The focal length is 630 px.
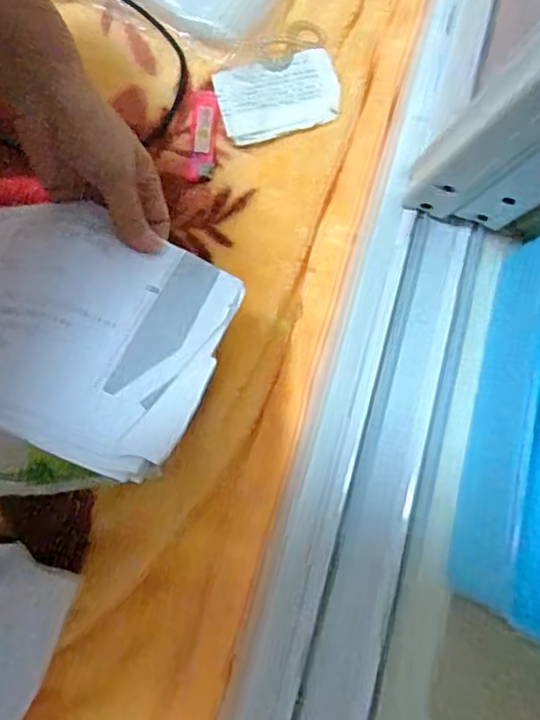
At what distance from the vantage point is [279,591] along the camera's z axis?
469 millimetres

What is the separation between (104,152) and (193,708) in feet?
1.175

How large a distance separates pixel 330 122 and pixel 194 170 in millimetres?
122

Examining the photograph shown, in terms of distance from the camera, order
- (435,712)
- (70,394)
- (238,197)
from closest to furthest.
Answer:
(70,394) → (435,712) → (238,197)

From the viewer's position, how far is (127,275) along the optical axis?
35.7cm

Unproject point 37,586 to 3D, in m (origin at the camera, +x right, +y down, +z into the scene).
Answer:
(-0.141, 0.131, 0.404)

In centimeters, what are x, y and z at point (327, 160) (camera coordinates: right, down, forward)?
(4.7, -16.4, 50.4)

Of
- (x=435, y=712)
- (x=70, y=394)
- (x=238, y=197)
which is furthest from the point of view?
(x=238, y=197)

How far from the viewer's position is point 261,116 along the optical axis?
49.9 cm

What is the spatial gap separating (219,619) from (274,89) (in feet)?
1.300

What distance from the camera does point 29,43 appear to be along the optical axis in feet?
1.041

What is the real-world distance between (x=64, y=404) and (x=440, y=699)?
28.5 cm

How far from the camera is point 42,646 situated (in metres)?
0.410

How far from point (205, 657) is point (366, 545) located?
0.128 m

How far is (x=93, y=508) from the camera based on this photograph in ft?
1.456

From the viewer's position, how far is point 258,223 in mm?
487

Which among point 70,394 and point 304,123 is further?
point 304,123

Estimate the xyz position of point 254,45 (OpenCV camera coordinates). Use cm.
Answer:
(-1.2, -26.9, 50.4)

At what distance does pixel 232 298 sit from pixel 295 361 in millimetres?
121

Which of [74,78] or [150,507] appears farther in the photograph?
[150,507]

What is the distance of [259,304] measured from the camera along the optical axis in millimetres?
483

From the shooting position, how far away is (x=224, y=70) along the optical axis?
500 millimetres

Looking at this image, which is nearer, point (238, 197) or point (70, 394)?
point (70, 394)
